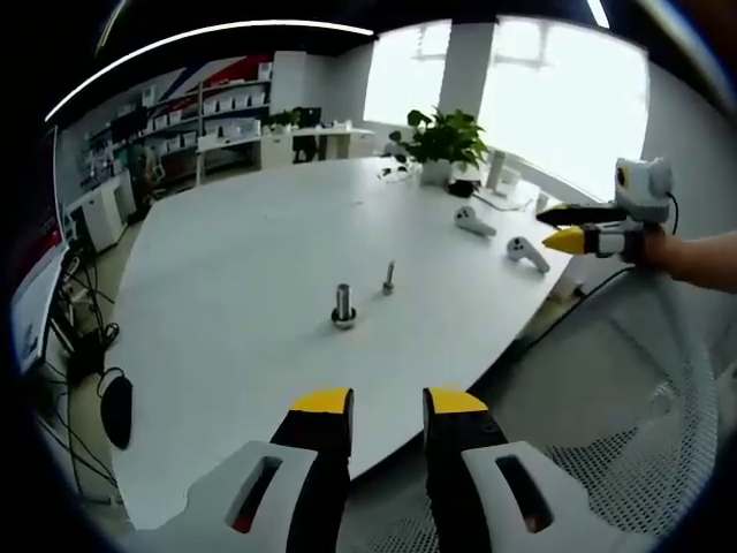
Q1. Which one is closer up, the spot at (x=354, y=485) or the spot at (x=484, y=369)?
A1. The spot at (x=354, y=485)

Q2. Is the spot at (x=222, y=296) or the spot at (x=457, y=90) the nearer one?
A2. The spot at (x=222, y=296)

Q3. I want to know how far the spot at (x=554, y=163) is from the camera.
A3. 84.2 inches

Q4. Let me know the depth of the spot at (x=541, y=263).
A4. 21.2 inches

